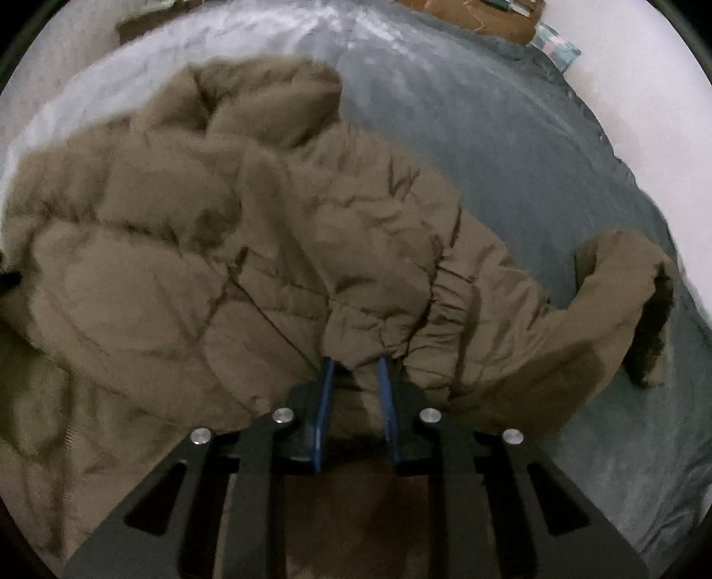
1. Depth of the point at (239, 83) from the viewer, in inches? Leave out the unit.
7.7
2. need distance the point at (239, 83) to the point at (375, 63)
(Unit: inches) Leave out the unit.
10.9
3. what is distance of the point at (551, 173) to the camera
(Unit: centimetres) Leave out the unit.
30.0
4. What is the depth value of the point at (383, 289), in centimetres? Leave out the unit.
12.8
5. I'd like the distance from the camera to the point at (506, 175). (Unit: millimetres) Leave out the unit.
261
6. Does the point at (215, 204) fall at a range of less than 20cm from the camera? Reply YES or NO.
YES
